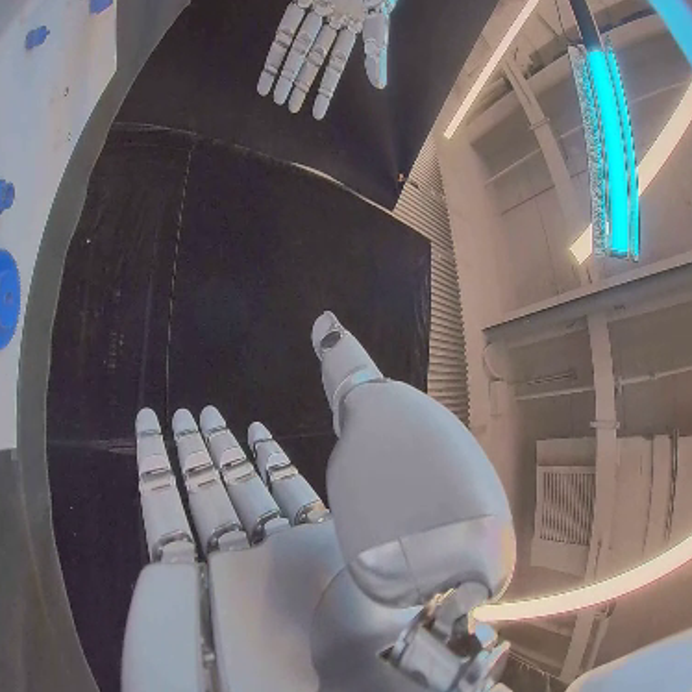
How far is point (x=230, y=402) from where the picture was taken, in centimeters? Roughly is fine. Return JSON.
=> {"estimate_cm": 73}
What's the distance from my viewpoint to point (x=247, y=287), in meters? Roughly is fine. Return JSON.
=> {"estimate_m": 0.74}
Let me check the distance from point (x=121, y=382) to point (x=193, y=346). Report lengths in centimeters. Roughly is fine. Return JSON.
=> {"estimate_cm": 25}
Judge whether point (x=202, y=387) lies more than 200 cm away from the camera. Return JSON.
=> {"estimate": false}
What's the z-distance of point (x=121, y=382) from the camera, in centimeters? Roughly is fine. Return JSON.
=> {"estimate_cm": 55}
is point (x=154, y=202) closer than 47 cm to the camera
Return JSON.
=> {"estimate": false}
